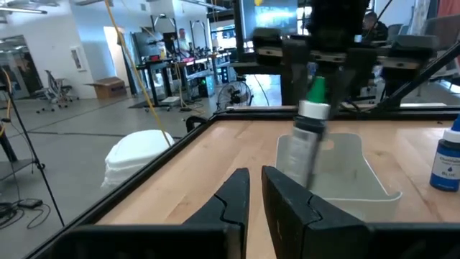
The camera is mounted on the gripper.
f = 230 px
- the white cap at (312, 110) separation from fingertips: 14.2 centimeters.
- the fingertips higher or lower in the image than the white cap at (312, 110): Lower.
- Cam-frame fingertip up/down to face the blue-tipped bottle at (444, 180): Down.
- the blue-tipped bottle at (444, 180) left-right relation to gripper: Right.
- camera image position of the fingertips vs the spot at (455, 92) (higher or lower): Lower.
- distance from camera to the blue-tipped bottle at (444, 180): 35.3 centimeters.
